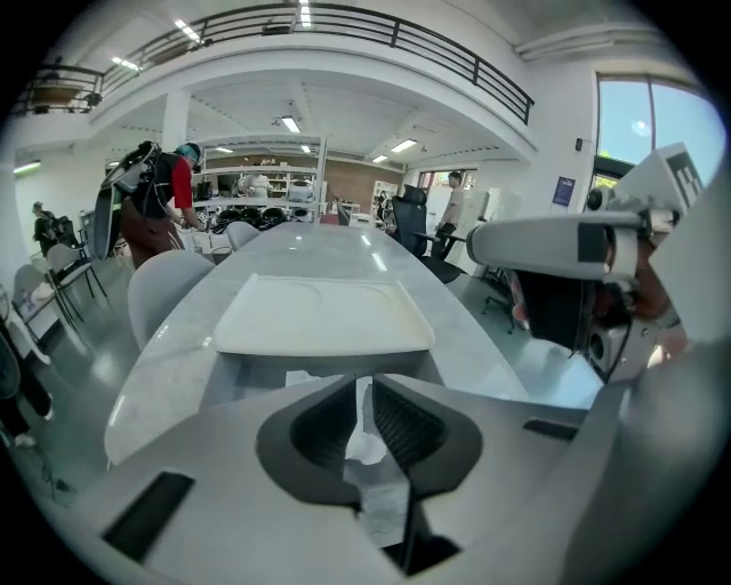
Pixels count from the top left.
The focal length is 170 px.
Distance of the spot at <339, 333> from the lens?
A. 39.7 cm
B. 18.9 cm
B.
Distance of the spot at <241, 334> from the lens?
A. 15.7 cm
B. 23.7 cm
A.
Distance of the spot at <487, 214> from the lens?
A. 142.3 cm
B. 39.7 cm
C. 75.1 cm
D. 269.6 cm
D.
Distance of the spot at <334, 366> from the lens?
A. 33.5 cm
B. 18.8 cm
B.
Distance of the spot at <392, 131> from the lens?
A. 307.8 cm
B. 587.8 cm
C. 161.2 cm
A.
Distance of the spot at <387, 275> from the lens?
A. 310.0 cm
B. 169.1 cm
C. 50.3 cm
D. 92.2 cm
C.
